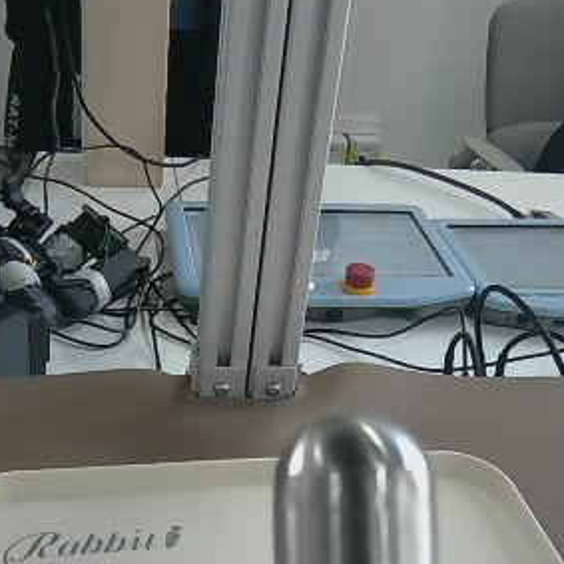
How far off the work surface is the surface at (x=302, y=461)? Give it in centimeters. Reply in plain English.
Its height is 27.0 cm.
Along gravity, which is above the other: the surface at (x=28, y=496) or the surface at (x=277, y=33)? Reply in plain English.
It's the surface at (x=277, y=33).
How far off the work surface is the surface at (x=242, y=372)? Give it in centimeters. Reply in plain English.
Its height is 2.4 cm.
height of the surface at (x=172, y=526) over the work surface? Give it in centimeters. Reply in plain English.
It's 0.0 cm up.
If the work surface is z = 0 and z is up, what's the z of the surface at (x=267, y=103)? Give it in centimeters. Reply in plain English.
It's 19.1 cm up.
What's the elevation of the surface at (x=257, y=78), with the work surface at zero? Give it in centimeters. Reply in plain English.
Its height is 20.2 cm.
